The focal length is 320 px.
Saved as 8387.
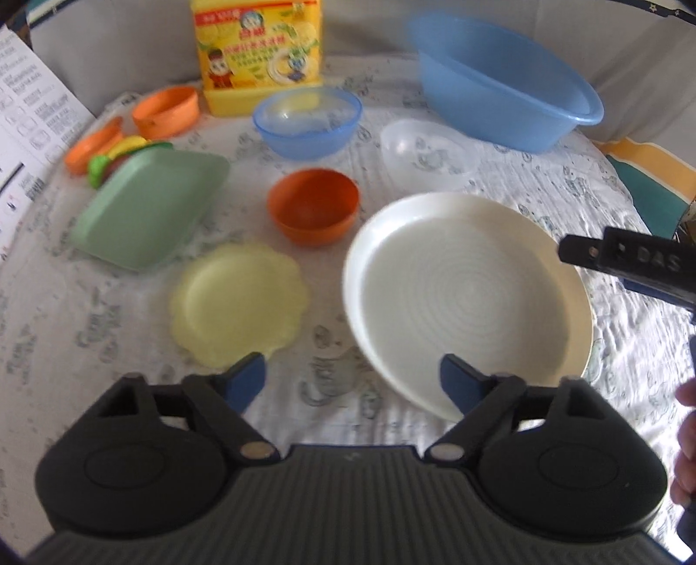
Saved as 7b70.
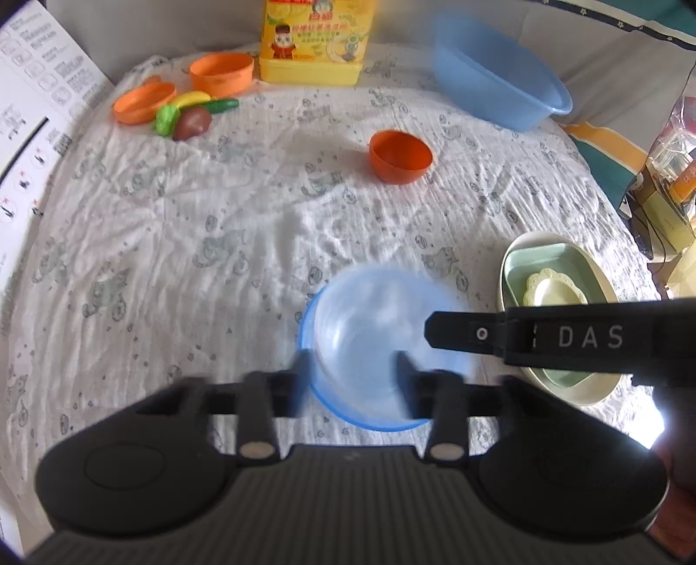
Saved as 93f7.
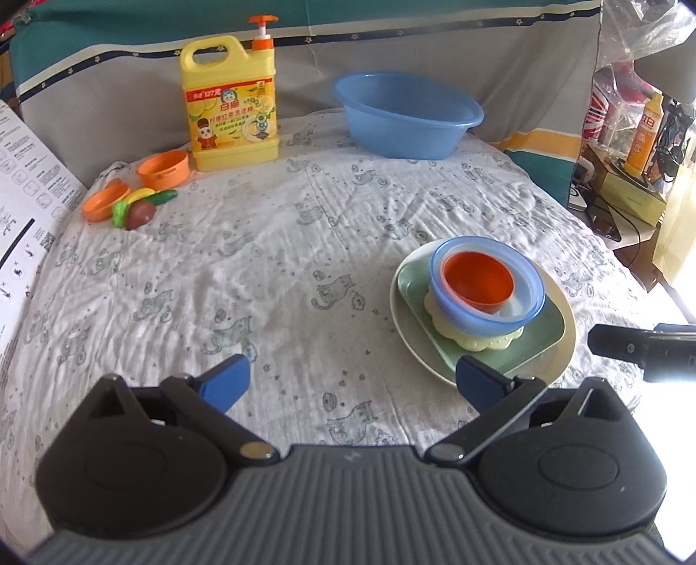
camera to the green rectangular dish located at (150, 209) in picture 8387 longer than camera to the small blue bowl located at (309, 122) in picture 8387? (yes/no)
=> No.
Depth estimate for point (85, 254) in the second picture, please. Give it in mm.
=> It's roughly 225 mm from the lens.
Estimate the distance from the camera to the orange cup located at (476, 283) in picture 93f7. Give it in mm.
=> About 281 mm.
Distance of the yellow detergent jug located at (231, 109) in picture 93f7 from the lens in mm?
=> Looks like 426 mm.
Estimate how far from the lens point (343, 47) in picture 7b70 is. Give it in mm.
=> The camera is 358 mm from point (343, 47) in picture 7b70.
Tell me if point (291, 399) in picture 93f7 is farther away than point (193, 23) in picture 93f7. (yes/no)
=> No.
